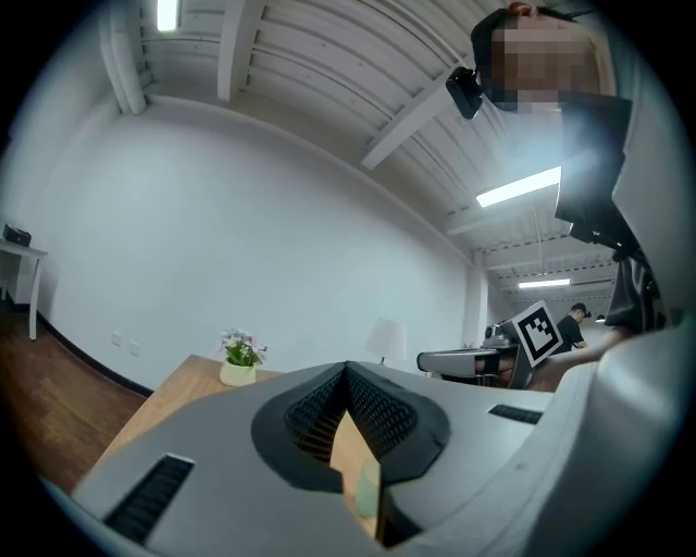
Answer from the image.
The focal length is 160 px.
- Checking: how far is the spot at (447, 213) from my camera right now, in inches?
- 86.7 in
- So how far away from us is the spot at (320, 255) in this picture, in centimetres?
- 141.9 cm
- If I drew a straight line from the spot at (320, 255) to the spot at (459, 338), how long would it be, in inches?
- 110.7 in
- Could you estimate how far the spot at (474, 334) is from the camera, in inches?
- 95.6 in
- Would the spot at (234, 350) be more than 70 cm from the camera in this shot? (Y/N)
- N
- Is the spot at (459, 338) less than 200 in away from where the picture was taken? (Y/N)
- Y
